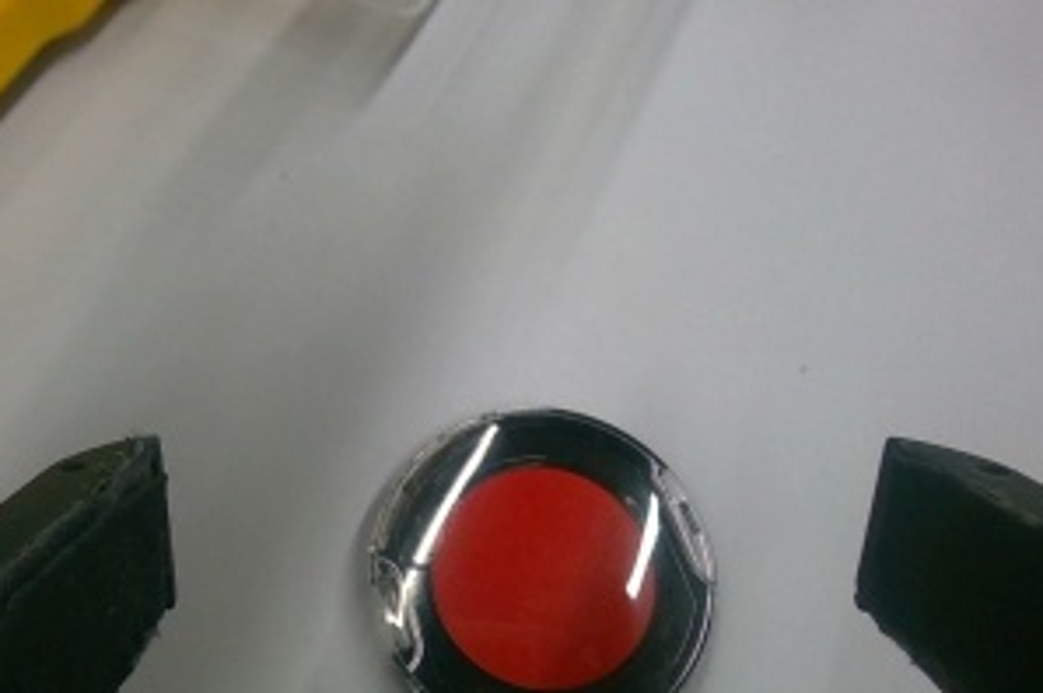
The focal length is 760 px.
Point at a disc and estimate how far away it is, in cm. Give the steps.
Position in the image: (540, 579)
Edges: (372, 581), (712, 581)
Span in pixels = 712 - 372 = 340 px
Real span ~ 6.3 cm
Distance = focal length * real span / span in pixels = 760 * 6.3 / 340 = 14.1 cm
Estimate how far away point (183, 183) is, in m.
0.181
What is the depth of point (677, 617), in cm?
13.7
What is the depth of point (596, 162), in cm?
18.9
